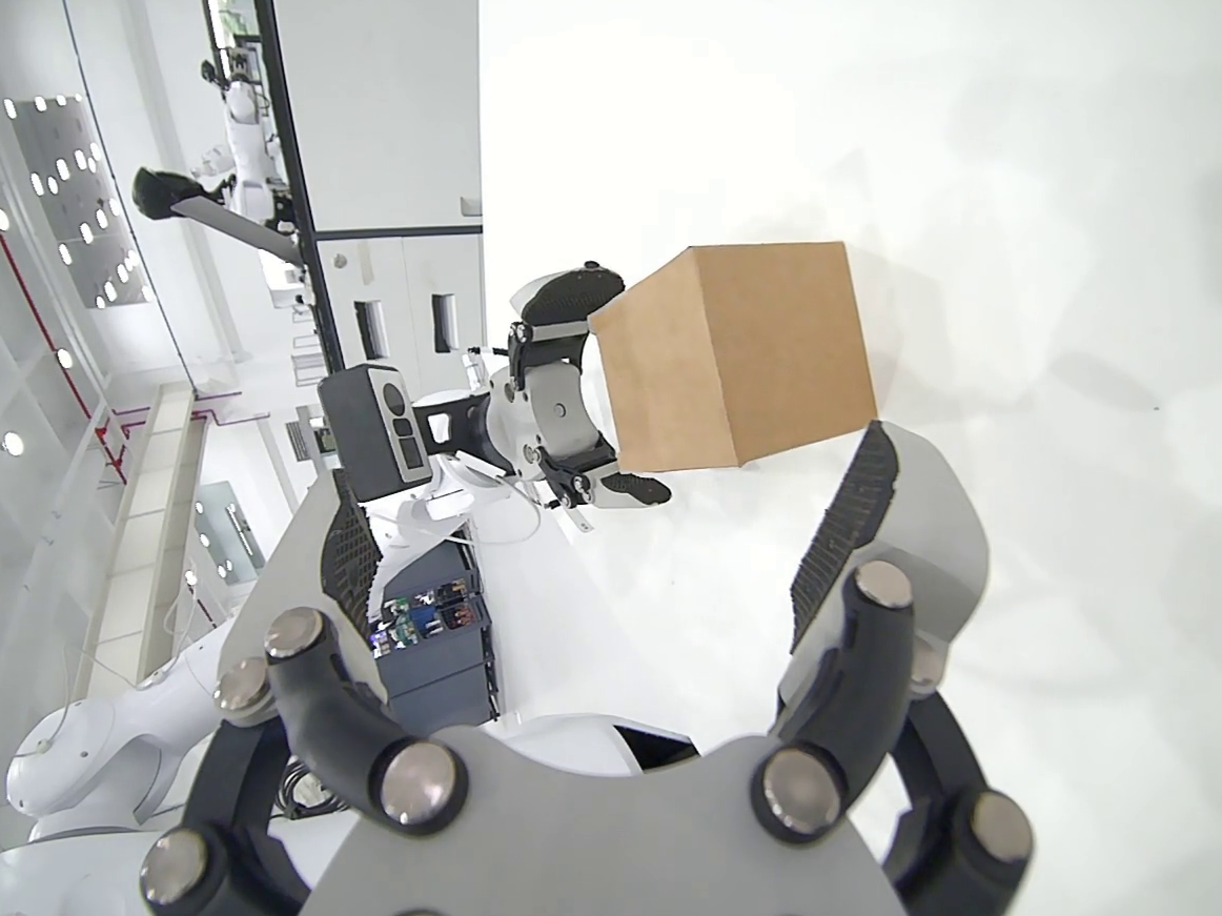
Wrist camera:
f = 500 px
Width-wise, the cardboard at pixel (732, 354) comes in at 7.8 centimetres.
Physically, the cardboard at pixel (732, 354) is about 11.4 centimetres in length.
